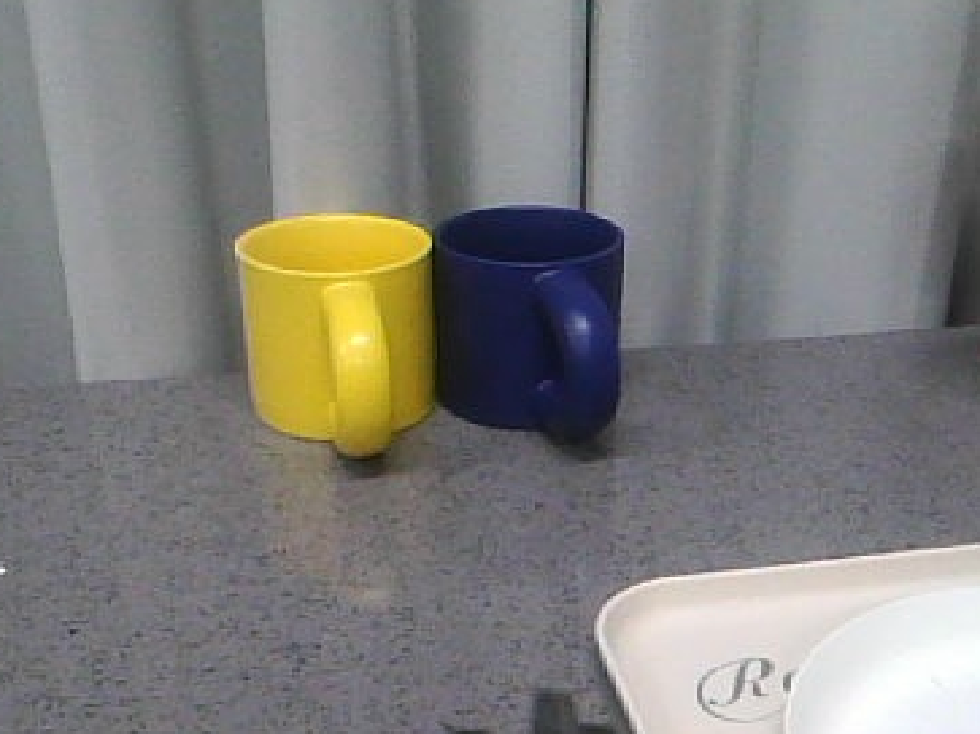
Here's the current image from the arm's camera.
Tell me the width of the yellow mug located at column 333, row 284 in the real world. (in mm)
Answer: 84 mm
